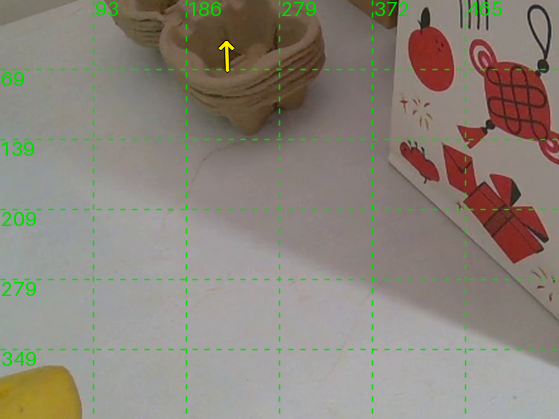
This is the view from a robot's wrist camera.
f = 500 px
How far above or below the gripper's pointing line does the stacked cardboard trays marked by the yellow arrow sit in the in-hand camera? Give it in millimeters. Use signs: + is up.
18

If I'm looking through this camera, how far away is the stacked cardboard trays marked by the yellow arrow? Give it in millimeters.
392

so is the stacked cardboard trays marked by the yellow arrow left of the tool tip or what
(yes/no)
yes

